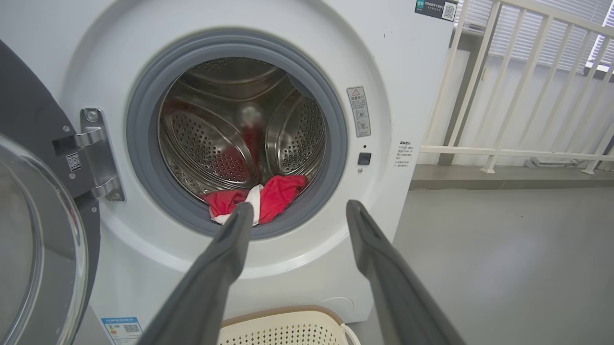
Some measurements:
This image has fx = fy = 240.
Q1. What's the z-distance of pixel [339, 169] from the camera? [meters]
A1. 0.412 meters.

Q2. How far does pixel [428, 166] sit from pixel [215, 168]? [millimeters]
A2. 1506 millimeters.

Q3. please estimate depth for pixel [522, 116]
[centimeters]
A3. 160.2 centimeters.

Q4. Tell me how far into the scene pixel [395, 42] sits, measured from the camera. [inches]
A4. 12.7 inches.

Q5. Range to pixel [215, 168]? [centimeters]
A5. 75.4 centimeters.

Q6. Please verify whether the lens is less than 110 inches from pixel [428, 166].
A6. Yes.

